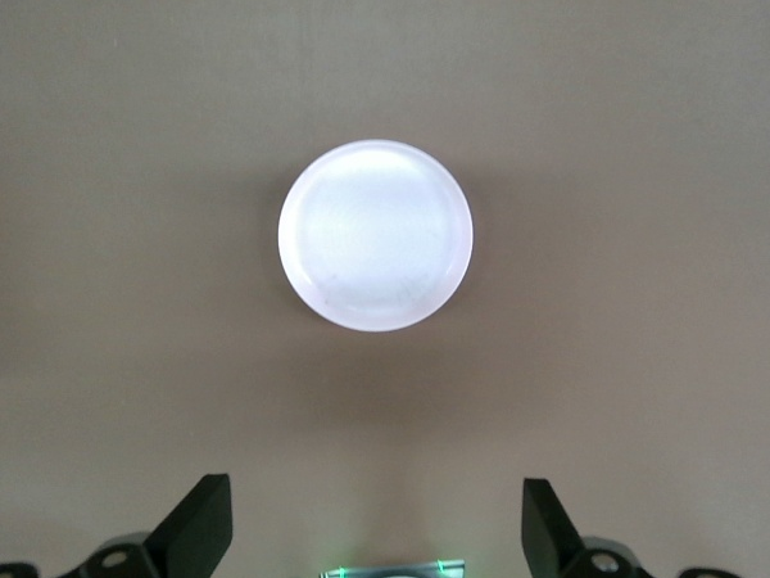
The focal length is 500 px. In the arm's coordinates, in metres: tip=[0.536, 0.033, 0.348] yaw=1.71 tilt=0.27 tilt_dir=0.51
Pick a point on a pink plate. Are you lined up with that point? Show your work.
Pink plate: pixel (376, 234)
Going straight down, the gripper lands at: (362, 242)
Gap right in the image ≈ 0.014 m
Gap up in the image ≈ 0.007 m
Image right, in the arm's axes = (cos(yaw), sin(yaw)) = (cos(1.71), sin(1.71)) = (-0.139, 0.990)
Image up, in the arm's axes = (-sin(yaw), cos(yaw)) = (-0.990, -0.139)
Move = gap right · image right + gap up · image up = 0.014 · (-0.139, 0.990) + 0.007 · (-0.990, -0.139) = (-0.009, 0.013) m
Goal = tip + move = (0.536, 0.033) + (-0.009, 0.013) = (0.527, 0.046) m
Length of the move = √((-0.009)² + 0.013²) = 0.016 m
Lined up (within 0.02 m)? 0.016 < 0.02, so yes
